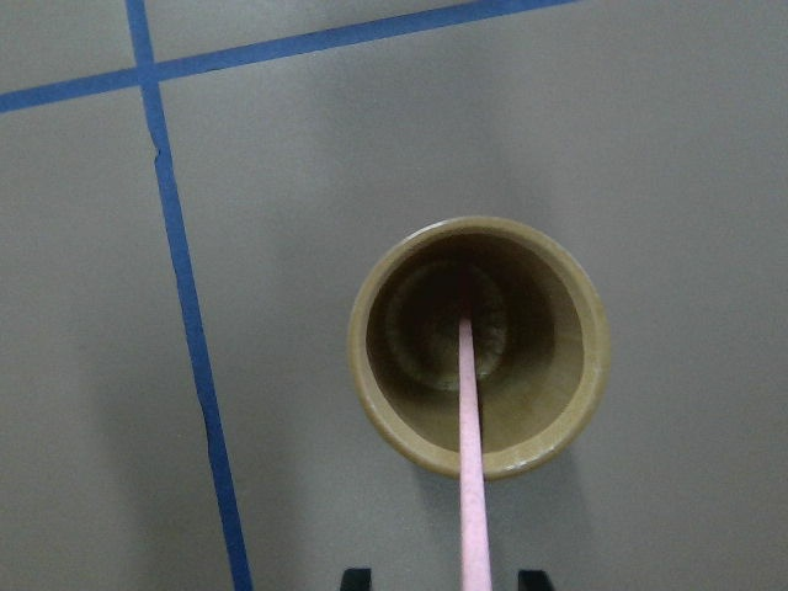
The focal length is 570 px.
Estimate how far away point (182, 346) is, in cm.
30.7
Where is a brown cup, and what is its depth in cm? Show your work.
Position in the image: (550, 405)
Opposite edges: (349, 347), (608, 347)
Span in the image = 608 − 349 = 259 px
Physical span ≈ 8.1 cm
Distance from the camera = focal length × physical span / span in the image = 570 × 8.1 / 259 = 17.8 cm
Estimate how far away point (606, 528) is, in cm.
30.6
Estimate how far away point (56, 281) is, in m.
0.306
